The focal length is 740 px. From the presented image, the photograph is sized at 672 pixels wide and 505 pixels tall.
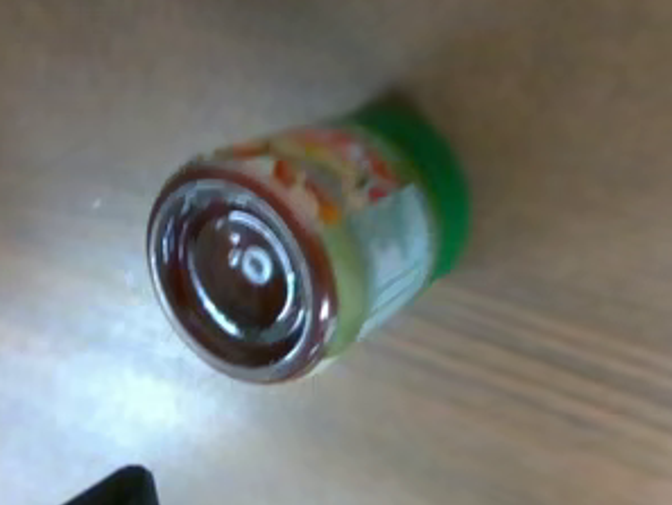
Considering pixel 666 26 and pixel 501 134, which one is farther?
pixel 501 134

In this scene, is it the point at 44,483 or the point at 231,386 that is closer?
the point at 231,386

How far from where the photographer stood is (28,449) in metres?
0.462

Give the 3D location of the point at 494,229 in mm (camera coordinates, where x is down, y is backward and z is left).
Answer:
(-8, -249, -55)

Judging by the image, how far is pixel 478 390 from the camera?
273 millimetres

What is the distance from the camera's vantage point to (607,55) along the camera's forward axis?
21.1 centimetres

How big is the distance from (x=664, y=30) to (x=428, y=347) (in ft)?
0.463

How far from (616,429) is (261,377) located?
4.95 inches

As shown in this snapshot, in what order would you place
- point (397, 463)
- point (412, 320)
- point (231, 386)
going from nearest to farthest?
point (412, 320) → point (397, 463) → point (231, 386)

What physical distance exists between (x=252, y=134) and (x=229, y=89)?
1.9 centimetres

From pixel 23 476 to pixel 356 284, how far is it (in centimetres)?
35.8

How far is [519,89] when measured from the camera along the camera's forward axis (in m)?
0.229

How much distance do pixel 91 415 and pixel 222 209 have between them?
10.09 inches

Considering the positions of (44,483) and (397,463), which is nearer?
(397,463)

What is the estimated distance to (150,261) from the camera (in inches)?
8.66

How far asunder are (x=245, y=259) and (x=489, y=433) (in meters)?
0.129

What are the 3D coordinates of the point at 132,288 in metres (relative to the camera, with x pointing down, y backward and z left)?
(0.017, -0.364, 0.094)

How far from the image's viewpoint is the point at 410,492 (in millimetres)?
308

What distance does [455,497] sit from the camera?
295mm

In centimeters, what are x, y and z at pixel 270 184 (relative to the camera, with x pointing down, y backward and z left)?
(-1.8, -19.5, 1.6)

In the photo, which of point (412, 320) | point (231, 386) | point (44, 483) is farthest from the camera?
point (44, 483)

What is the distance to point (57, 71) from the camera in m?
0.345

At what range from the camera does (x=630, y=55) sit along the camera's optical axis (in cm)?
20.7
